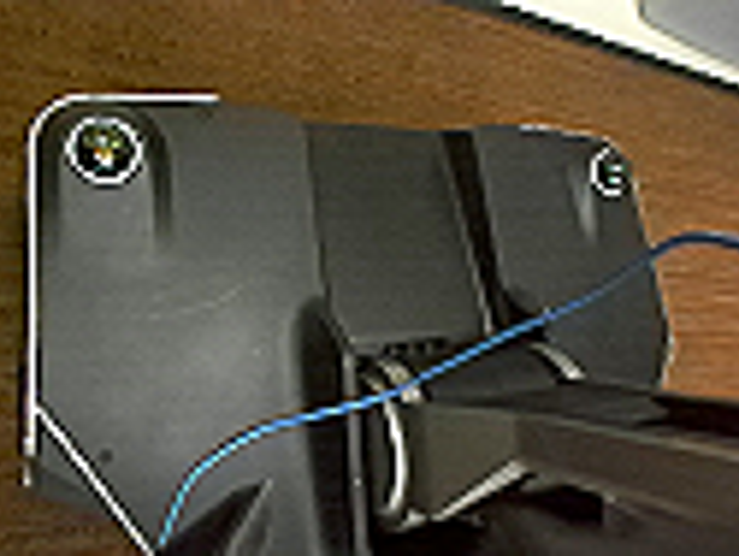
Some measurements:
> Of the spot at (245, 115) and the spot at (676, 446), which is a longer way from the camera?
The spot at (245, 115).
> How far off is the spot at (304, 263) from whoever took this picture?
0.464 m.
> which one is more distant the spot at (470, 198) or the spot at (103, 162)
The spot at (470, 198).
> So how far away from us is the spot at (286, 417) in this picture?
0.421 m.
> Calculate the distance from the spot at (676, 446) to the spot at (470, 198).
0.402 m.
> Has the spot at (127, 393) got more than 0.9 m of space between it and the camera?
No.
